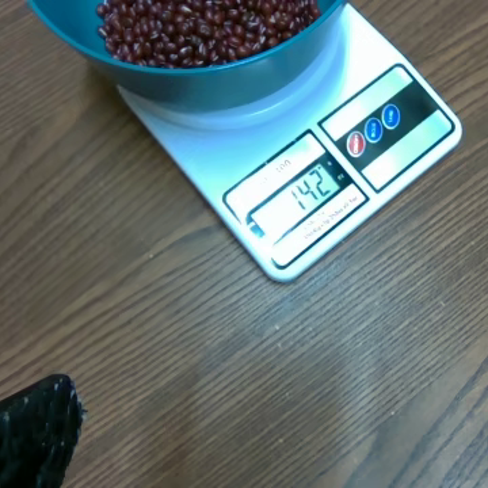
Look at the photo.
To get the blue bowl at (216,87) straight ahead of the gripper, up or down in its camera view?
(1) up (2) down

(1)

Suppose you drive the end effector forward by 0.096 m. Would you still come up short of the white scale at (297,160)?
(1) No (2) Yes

(2)

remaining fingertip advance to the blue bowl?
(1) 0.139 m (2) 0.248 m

(1)

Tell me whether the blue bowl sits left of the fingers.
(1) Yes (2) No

(1)

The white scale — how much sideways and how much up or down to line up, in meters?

0.002 m right, then 0.003 m up

